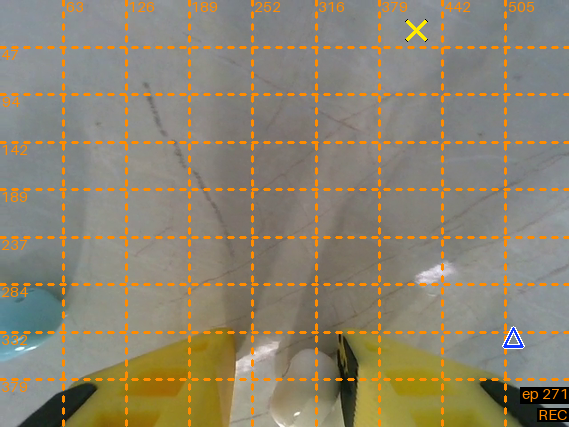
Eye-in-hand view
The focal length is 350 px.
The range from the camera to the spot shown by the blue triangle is 9.2 cm.
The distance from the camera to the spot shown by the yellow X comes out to 7.5 cm.
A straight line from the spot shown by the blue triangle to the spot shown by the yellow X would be 8.1 cm long.
